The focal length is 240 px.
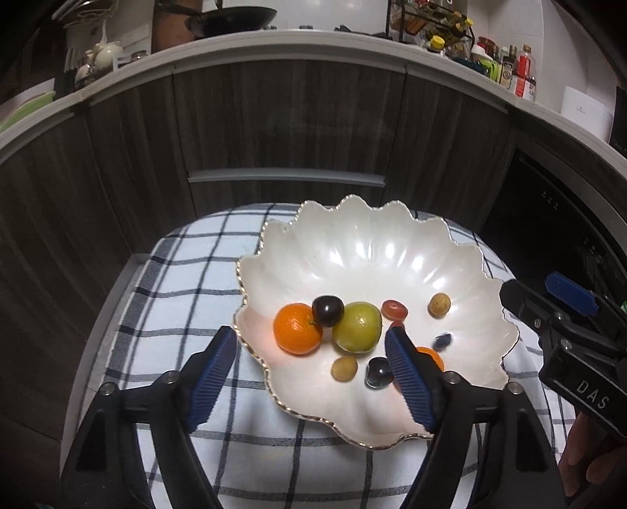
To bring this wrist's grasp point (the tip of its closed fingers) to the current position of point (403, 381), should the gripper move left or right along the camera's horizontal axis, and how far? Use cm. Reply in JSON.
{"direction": "right", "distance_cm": 3.7}

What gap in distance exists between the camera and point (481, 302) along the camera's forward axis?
8.87 inches

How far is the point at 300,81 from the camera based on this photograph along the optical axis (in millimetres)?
449

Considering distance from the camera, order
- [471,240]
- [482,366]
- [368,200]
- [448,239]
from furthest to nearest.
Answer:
1. [368,200]
2. [471,240]
3. [448,239]
4. [482,366]

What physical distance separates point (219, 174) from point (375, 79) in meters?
0.50

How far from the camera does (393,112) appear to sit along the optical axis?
1.630ft

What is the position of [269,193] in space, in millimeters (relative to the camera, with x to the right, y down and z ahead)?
(-121, -216, 678)

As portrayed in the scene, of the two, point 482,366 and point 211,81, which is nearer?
point 482,366

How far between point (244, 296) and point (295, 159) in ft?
1.70

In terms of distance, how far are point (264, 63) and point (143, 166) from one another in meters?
0.48

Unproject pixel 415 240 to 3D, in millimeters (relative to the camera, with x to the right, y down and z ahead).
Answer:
(139, -35, 297)

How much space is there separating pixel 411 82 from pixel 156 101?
669 millimetres

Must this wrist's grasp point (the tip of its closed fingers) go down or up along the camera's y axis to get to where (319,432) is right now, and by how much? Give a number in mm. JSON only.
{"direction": "down", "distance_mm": 108}

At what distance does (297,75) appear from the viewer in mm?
436

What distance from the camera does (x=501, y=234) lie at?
0.59 metres

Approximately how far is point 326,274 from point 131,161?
73.3 cm

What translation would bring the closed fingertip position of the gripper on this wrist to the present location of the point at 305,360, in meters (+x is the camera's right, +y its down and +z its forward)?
(-0.005, 0.051, 0.079)

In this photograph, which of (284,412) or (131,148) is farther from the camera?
(131,148)

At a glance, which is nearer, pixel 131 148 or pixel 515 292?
pixel 515 292

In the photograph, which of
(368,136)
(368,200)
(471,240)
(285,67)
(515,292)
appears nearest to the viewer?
(515,292)

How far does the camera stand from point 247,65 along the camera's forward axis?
0.41 metres

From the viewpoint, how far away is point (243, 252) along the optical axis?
0.31 m

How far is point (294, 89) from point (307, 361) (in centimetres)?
57.4

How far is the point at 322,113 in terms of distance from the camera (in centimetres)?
51.3

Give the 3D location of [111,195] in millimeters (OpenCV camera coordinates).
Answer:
(-734, -260, 629)

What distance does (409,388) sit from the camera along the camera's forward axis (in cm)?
7.7

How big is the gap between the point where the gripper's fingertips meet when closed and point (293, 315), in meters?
0.07
